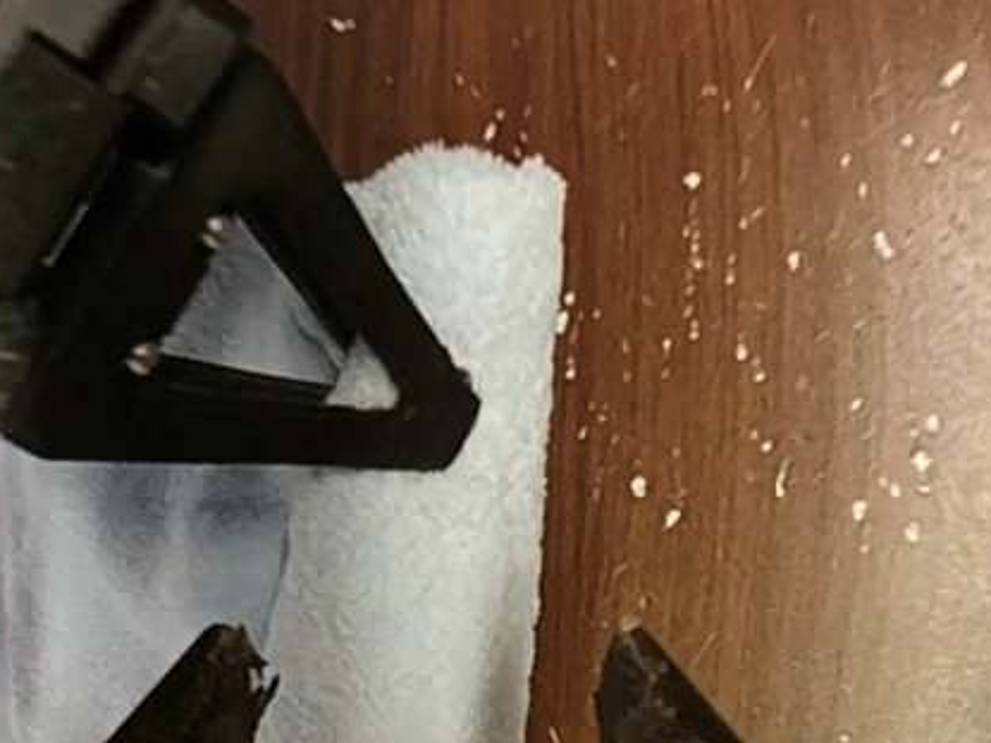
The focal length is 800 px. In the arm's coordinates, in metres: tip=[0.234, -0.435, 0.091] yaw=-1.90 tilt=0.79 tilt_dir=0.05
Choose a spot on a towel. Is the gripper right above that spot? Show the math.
Towel: pixel (380, 588)
Where the gripper would land: (540, 599)
Gap right in the image ≈ -0.029 m
Gap up in the image ≈ 0.003 m
Image right, in the arm's axes = (cos(yaw), sin(yaw)) = (cos(-1.90), sin(-1.90)) = (-0.323, -0.946)
Image up, in the arm's axes = (-sin(yaw), cos(yaw)) = (0.946, -0.323)
Move = gap right × image right + gap up × image up = -0.029 × (-0.323, -0.946) + 0.003 × (0.946, -0.323) = (0.012, 0.026) m
Target = tip + move = (0.234, -0.435) + (0.012, 0.026) = (0.246, -0.409) m
Length of the move = √(0.012² + 0.026²) = 0.029 m
Lined up (within 0.02 m)? 0.029 ≥ 0.02, so no
